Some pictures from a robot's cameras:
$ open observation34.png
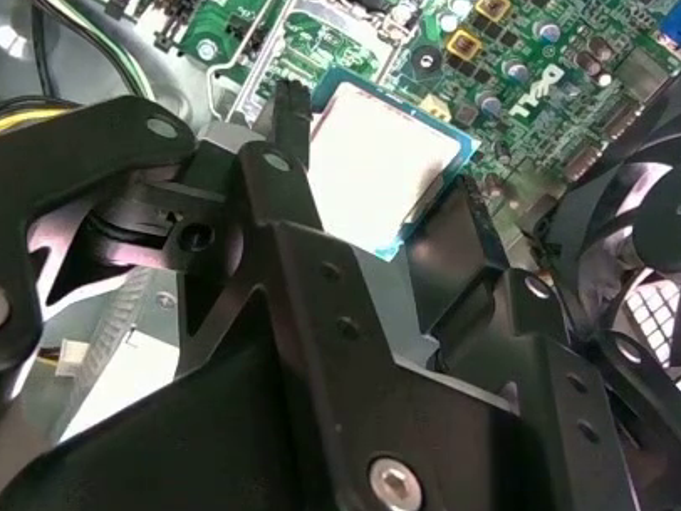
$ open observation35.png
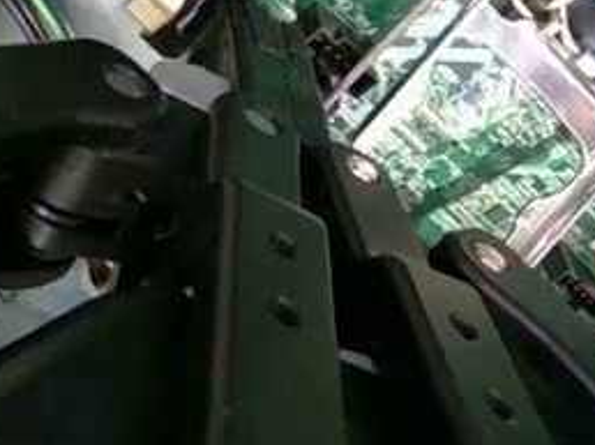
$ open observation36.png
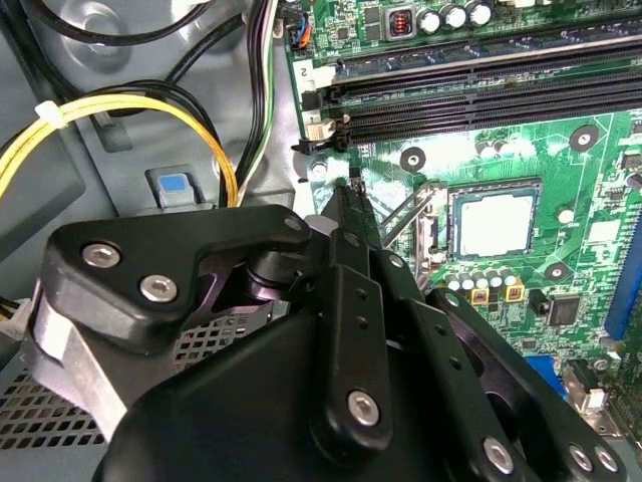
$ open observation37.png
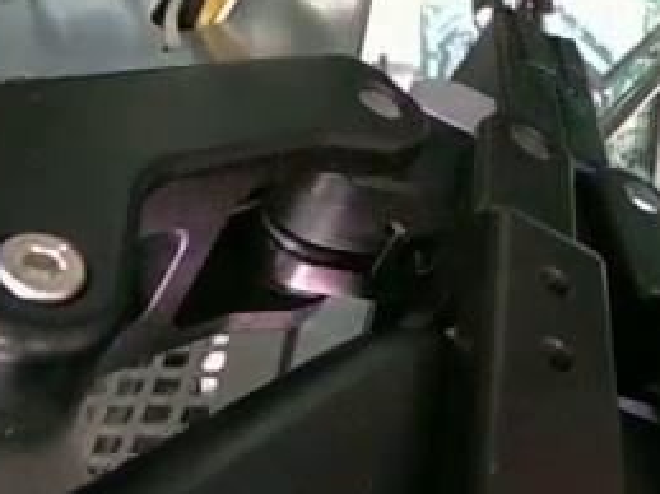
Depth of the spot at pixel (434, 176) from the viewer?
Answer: Approx. 11.6 cm
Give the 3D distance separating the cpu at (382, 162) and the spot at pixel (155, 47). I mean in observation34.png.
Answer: Approx. 16.2 cm
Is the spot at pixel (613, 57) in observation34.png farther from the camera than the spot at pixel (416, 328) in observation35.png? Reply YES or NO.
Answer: YES
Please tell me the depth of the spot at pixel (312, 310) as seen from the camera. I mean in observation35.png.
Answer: Approx. 8.7 cm
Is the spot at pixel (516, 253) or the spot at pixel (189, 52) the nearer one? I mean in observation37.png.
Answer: The spot at pixel (516, 253)
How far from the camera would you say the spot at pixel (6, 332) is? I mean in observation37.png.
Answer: Approx. 6.9 cm
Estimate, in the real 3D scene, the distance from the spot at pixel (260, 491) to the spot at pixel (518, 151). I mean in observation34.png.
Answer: Approx. 24.9 cm
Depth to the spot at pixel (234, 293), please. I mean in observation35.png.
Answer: Approx. 8.2 cm
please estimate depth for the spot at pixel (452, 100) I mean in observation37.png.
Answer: Approx. 13.2 cm
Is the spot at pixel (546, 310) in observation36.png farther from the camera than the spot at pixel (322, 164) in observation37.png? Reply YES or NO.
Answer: YES
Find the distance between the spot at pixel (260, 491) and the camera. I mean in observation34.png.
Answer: Approx. 6.5 cm
